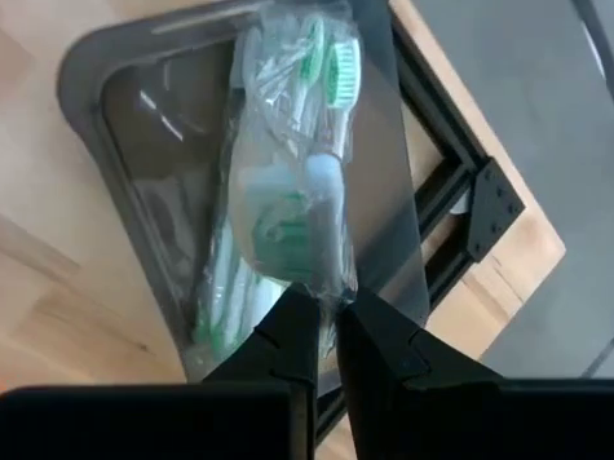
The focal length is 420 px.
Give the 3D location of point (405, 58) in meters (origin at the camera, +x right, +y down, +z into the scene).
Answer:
(0.062, -0.109, 0.268)

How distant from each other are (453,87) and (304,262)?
252 mm

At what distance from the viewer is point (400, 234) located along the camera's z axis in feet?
1.04

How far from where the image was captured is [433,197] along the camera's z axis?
0.31 metres

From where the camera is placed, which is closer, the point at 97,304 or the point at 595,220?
the point at 97,304

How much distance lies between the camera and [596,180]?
1746 millimetres

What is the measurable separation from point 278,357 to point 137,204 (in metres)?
0.20

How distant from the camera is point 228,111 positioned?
24.5 centimetres

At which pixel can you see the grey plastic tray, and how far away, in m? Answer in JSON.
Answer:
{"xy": [162, 151], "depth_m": 0.238}

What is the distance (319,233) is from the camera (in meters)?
0.10

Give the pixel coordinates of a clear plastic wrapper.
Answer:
[299,191]

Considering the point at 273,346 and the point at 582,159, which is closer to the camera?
the point at 273,346

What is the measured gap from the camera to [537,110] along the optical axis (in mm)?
1508

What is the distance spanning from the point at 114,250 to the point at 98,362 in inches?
2.93

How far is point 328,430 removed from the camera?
329 millimetres

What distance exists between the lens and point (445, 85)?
298 millimetres

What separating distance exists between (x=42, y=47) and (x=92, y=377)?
19.2 cm

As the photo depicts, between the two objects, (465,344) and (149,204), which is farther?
(465,344)

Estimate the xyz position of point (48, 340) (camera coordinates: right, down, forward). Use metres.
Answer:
(-0.152, 0.065, 0.242)
